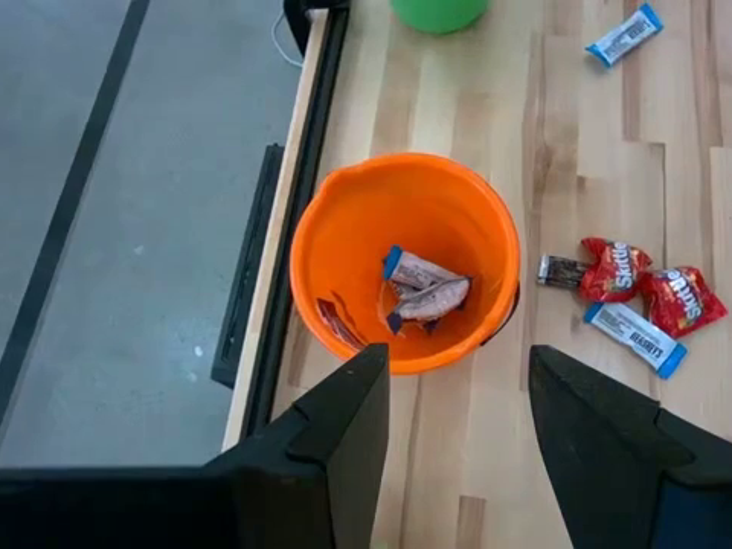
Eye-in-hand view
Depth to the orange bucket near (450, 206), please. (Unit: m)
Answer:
roughly 0.402 m
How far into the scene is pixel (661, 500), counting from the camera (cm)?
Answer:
roughly 5.6 cm
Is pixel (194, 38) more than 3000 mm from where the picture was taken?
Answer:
no
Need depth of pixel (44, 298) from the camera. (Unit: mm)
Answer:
roughly 1562 mm
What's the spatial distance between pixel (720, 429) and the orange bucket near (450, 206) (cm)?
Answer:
roughly 30.6 cm
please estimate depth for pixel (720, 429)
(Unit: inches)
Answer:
roughly 15.6 in
